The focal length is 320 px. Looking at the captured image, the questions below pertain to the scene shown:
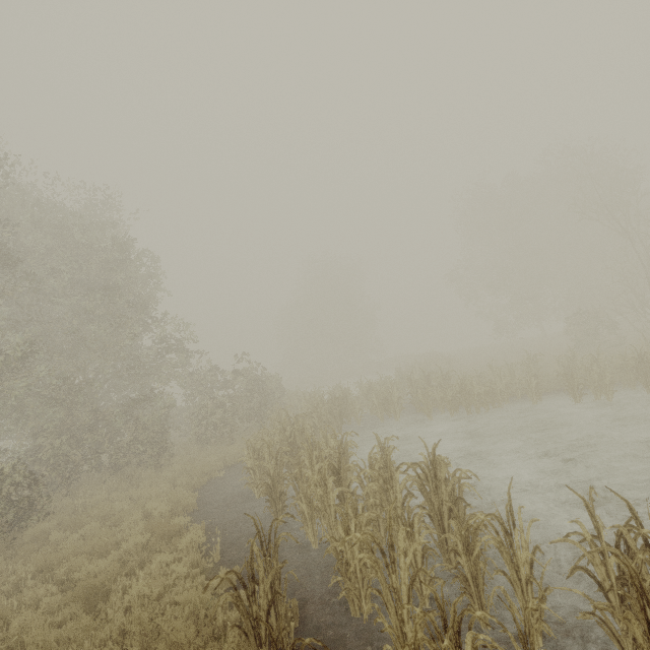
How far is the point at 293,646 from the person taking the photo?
3037mm

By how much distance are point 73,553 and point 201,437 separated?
9811mm

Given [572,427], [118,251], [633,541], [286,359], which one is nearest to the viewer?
[633,541]

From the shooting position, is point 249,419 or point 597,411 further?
point 249,419

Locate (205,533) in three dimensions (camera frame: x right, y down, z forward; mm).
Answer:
(-3041, 5318, 8281)

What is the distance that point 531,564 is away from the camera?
12.8ft

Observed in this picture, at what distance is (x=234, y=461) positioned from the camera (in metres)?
14.3

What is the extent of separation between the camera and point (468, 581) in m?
4.18

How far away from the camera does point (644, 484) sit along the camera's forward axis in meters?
6.65

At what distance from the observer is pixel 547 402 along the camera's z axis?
13477 mm

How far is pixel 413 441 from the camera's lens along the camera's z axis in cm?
1227

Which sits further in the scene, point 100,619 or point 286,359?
point 286,359

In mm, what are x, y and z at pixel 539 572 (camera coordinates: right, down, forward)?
(3269, 3763, 4945)

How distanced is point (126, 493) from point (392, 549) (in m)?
11.8

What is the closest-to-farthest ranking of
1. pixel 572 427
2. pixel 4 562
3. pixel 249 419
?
pixel 4 562 → pixel 572 427 → pixel 249 419

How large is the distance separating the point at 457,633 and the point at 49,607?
7.45m

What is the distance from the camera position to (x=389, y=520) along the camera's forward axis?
3971mm

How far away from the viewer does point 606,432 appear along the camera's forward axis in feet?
31.3

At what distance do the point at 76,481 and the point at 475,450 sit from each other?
54.3 ft

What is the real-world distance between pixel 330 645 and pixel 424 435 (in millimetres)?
9177

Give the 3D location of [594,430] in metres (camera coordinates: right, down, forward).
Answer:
(8.19, 3.19, 9.87)

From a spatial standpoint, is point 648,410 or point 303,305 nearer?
point 648,410
